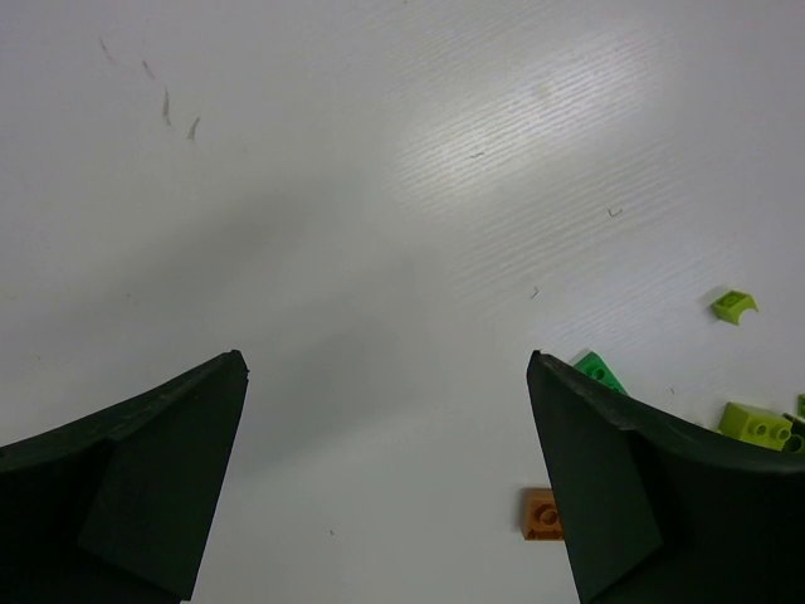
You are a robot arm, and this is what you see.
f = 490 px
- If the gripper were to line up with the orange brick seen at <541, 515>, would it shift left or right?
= right
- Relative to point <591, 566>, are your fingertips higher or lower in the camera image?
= higher
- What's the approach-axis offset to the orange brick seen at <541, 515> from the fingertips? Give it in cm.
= 1.7
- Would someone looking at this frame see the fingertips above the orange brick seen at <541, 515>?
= yes
